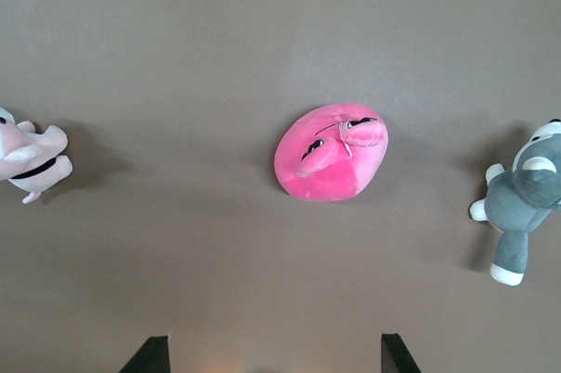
> how far do the fingers have to go forward to get to the pink toy at 329,156
Approximately 31.3 cm.
> Relative to my gripper, is the pink toy at 329,156 on the left or the right?
Confirmed: right.
> In the wrist cam view, is the pink toy at 329,156 up or down from where the gripper points, and by how much?
It's 9.3 cm up.
